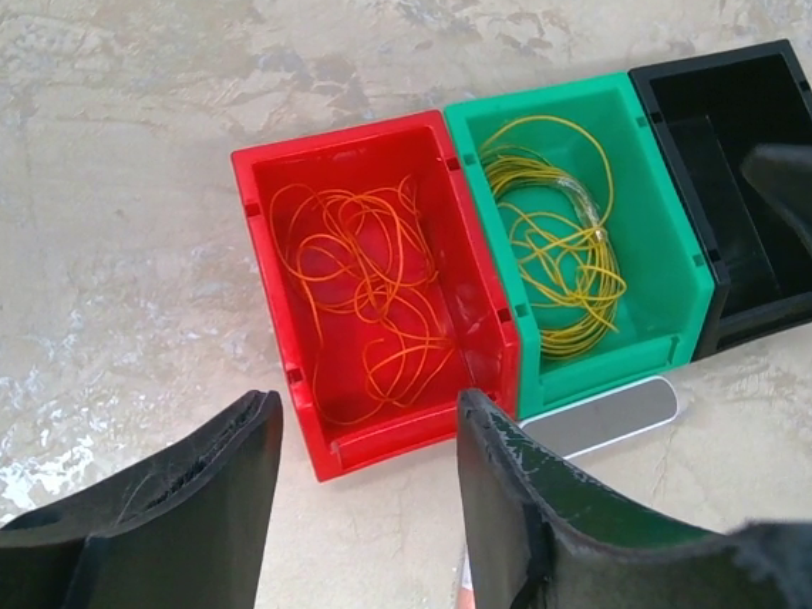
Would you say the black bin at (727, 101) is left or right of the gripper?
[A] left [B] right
[B]
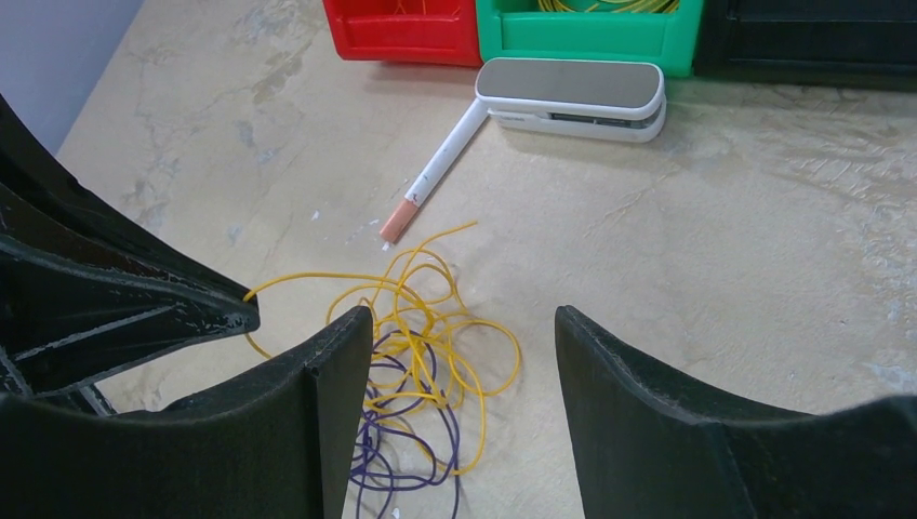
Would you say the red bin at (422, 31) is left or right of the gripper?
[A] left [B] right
[A]
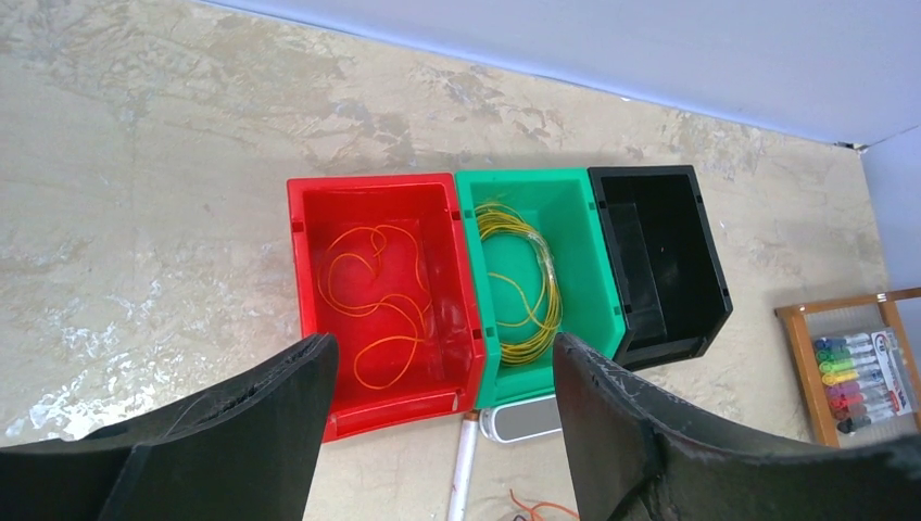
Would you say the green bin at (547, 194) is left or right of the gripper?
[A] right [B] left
[A]
